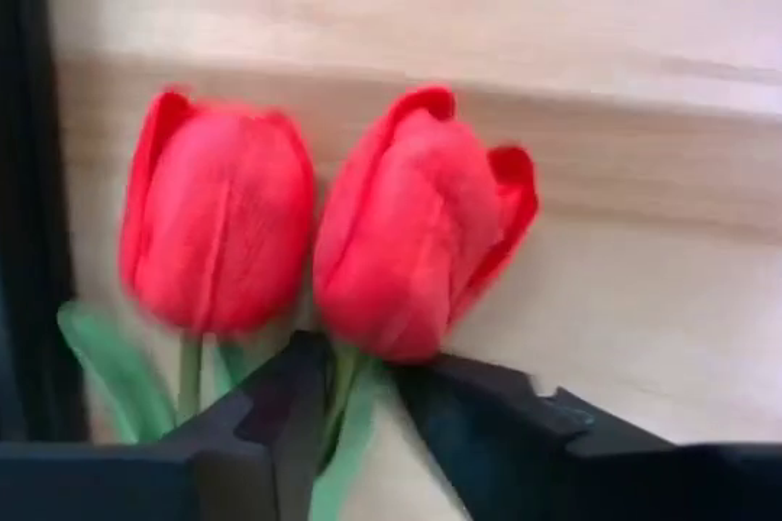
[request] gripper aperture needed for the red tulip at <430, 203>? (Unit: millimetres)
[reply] 40
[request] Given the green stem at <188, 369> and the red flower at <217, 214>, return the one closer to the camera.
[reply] red flower
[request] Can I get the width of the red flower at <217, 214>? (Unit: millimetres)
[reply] 34
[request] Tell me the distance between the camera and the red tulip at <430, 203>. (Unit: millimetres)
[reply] 75
